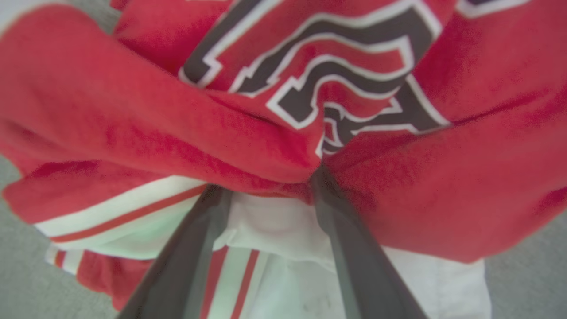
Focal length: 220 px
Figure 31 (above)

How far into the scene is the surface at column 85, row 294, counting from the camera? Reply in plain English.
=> The distance between the lens and the surface at column 85, row 294 is 11 cm.
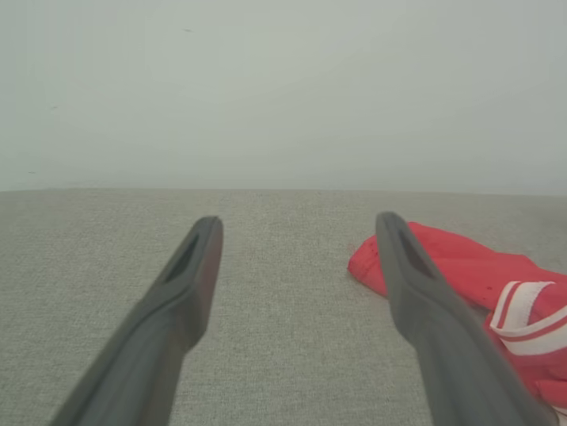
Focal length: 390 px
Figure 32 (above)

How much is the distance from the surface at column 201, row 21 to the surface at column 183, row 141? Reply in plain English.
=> A string stretched from the surface at column 201, row 21 to the surface at column 183, row 141 would measure 18 cm.
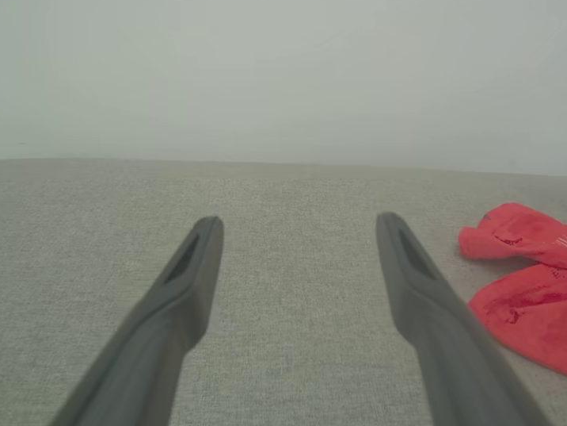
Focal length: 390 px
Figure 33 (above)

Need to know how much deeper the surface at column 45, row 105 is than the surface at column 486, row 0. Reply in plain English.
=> The camera's distance to the surface at column 45, row 105 is greater than its distance to the surface at column 486, row 0 by 8 cm.
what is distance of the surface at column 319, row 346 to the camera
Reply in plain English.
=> The surface at column 319, row 346 has a depth from the camera of 25 cm.
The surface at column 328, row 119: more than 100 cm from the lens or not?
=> no
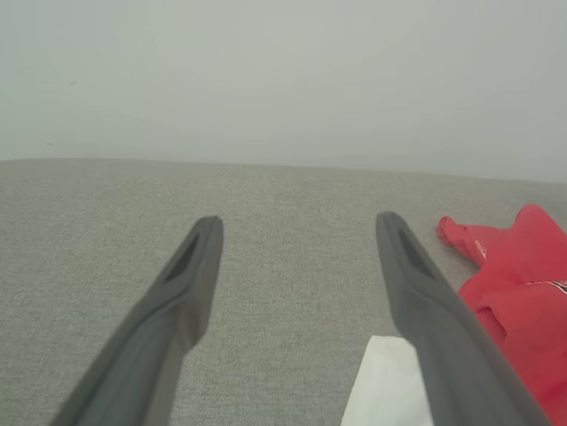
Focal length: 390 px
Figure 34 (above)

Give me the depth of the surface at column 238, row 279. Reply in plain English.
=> The photo places the surface at column 238, row 279 at a depth of 32 cm.
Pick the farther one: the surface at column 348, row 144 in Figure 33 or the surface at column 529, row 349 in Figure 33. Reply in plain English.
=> Measured from the camera, the farther of the surface at column 348, row 144 in Figure 33 and the surface at column 529, row 349 in Figure 33 is the surface at column 348, row 144 in Figure 33.
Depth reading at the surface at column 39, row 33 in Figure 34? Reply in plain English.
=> The surface at column 39, row 33 in Figure 34 appears at a camera distance of 58 cm.
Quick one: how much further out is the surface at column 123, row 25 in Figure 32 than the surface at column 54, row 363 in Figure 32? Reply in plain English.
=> How much farther the surface at column 123, row 25 in Figure 32 is than the surface at column 54, row 363 in Figure 32 from the camera: 27 cm.
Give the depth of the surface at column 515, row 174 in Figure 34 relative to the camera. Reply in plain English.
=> The surface at column 515, row 174 in Figure 34 is at a depth of 71 cm.
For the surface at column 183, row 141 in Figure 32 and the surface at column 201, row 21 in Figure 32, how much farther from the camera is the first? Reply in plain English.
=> Taking the surface at column 201, row 21 in Figure 32 as the reference, the surface at column 183, row 141 in Figure 32 is farther away by 9 cm.
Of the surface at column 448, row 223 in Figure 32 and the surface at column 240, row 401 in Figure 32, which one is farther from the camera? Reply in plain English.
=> Checking the surface at column 240, row 401 in Figure 32 against the surface at column 448, row 223 in Figure 32, the farther from the camera turns out to be the surface at column 448, row 223 in Figure 32.
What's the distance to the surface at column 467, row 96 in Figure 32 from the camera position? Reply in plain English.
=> The range from the camera to the surface at column 467, row 96 in Figure 32 is 59 cm.
